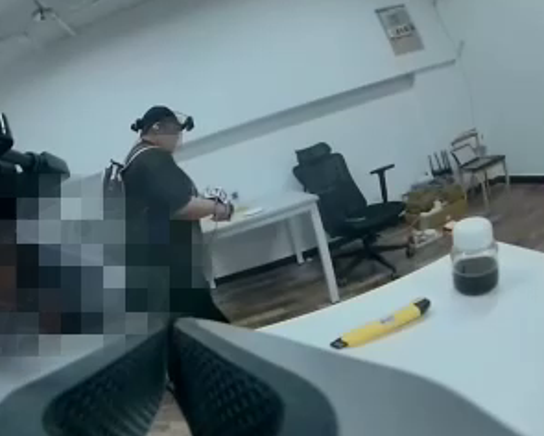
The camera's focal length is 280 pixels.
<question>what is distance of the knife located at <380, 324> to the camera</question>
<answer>The estimated depth of the knife located at <380, 324> from the camera is 42.5 centimeters.</answer>
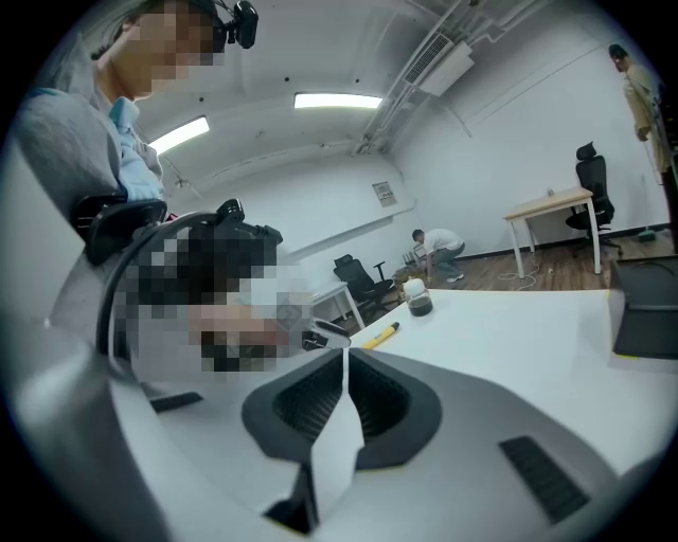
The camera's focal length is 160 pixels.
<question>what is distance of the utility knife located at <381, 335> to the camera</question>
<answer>The estimated depth of the utility knife located at <381, 335> from the camera is 42.7 centimeters.</answer>
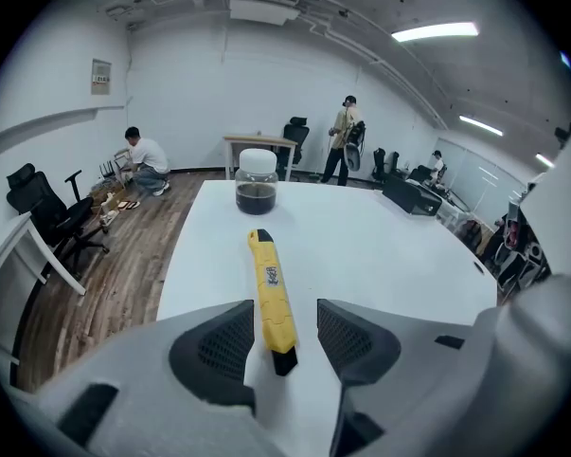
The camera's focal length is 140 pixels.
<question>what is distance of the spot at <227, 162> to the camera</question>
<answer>The estimated depth of the spot at <227, 162> from the camera is 171.0 centimeters.</answer>
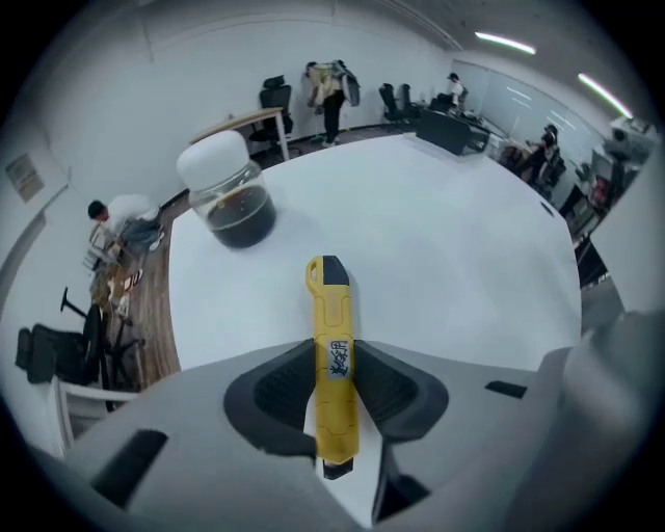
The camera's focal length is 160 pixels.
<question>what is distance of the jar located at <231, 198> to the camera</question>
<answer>The estimated depth of the jar located at <231, 198> from the camera is 11.4 centimeters.</answer>
